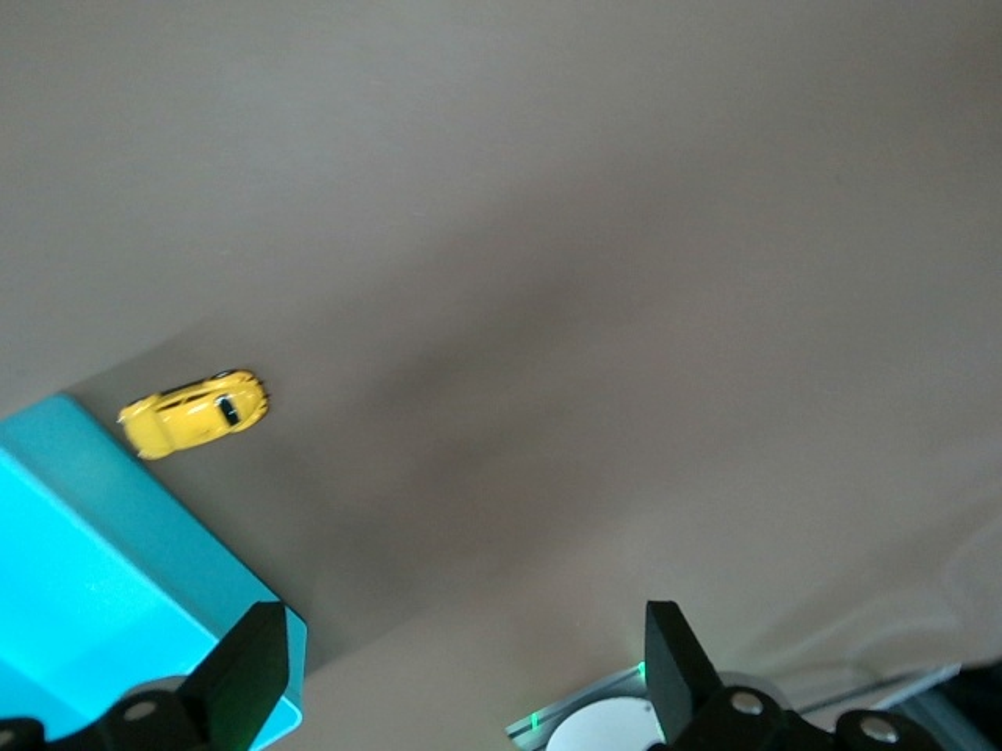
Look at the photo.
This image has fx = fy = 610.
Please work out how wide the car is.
Something like 1.9 inches.
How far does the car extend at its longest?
About 4.3 inches.
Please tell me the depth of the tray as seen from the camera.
Depth: 20.5 inches.
